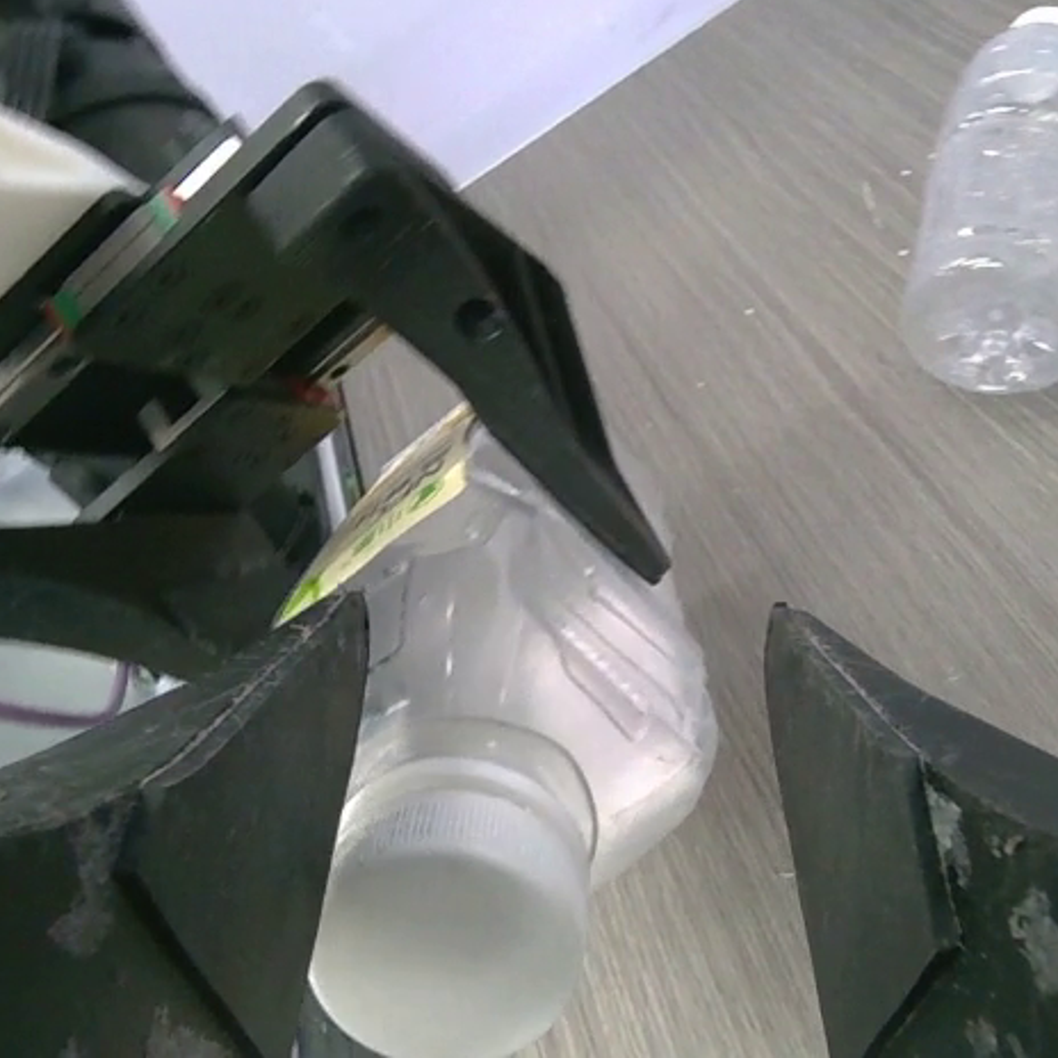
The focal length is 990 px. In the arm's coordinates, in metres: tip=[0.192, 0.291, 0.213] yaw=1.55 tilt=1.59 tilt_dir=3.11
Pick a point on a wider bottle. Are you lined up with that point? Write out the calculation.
Wider bottle: at (1006, 265)
Going straight down, the gripper lands at: (875, 974)
Gap right in the picture ~ 0.098 m
Gap up in the picture ~ 0.186 m
Picture right, in the arm's axes = (cos(yaw), sin(yaw)) = (cos(1.55), sin(1.55)) = (0.021, 1.000)
Picture up, in the arm's axes = (-sin(yaw), cos(yaw)) = (-1.000, 0.021)
Move = gap right * picture right + gap up * picture up = 0.098 * (0.021, 1.000) + 0.186 * (-1.000, 0.021) = (-0.184, 0.102) m
Goal = tip + move = (0.192, 0.291) + (-0.184, 0.102) = (0.008, 0.393) m
Length of the move = sqrt((-0.184)**2 + 0.102**2) = 0.210 m
Lined up (within 0.02 m)? 0.210 >= 0.02, so no
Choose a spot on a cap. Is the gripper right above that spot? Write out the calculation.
Cap: at (450, 945)
Going straight down, the gripper lands at: (875, 974)
Gap right in the picture ~ -0.022 m
Gap up in the picture ~ -0.040 m (measured parallel to the ground, though from here the point appears above the landing spot)
Picture right, in the arm's axes = (cos(yaw), sin(yaw)) = (cos(1.55), sin(1.55)) = (0.021, 1.000)
Picture up, in the arm's axes = (-sin(yaw), cos(yaw)) = (-1.000, 0.021)
Move = gap right * picture right + gap up * picture up = -0.022 * (0.021, 1.000) + (-0.040) * (-1.000, 0.021) = (0.040, -0.023) m
Goal = tip + move = (0.192, 0.291) + (0.040, -0.023) = (0.232, 0.268) m
Length of the move = sqrt(0.040**2 + (-0.023)**2) = 0.046 m
Lined up (within 0.02 m)? 0.046 >= 0.02, so no
